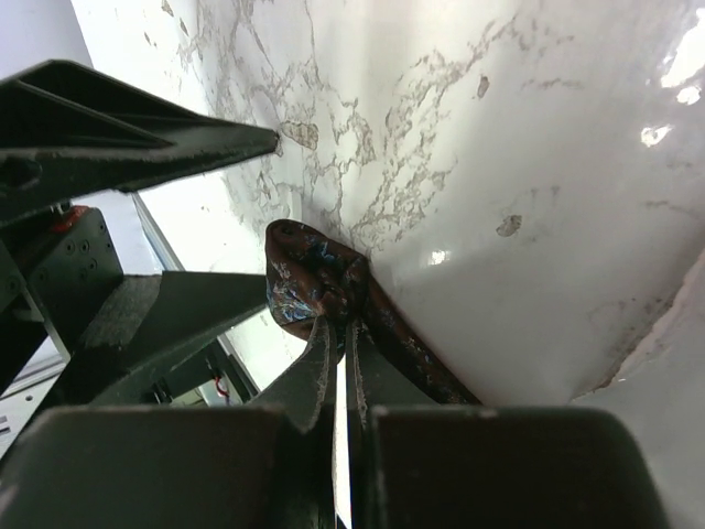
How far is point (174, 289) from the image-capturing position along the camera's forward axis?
199 millimetres

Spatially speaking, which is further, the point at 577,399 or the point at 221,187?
the point at 221,187

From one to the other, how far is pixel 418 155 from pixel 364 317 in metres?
0.059

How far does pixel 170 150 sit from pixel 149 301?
84 mm

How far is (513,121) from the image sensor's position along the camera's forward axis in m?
0.079

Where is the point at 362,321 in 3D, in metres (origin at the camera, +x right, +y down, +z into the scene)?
(0.004, 0.018, 0.138)

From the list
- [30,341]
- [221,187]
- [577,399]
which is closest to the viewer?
[577,399]

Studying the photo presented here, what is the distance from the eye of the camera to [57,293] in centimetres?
16.4

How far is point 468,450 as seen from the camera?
3.2 cm

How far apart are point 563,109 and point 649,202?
20mm

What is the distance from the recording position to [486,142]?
0.086m

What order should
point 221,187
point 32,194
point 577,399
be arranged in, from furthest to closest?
point 221,187 > point 32,194 > point 577,399

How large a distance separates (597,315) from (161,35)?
0.258 metres

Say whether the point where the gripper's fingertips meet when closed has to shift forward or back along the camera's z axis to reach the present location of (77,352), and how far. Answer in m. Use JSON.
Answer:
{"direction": "forward", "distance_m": 0.022}

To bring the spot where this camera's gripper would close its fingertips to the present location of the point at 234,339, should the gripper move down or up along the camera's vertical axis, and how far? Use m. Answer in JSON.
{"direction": "down", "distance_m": 0.051}

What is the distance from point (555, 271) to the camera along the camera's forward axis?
0.084 metres

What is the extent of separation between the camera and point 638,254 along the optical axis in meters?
0.069

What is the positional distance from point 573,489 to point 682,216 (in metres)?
0.051

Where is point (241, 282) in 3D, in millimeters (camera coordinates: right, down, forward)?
(-51, 8, 204)

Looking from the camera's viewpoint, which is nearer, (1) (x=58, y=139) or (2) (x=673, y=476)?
(2) (x=673, y=476)

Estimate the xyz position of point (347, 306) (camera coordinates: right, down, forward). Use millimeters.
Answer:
(-1, 13, 137)

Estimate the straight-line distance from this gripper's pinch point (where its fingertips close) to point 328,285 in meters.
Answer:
0.018

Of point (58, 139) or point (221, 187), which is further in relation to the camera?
point (221, 187)

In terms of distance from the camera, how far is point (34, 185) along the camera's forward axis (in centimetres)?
11.3

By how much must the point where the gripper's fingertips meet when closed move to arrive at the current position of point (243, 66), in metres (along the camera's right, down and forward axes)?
(-0.039, -0.097, 0.015)

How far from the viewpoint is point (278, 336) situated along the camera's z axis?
0.274 metres

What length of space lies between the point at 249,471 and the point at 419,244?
9.2cm
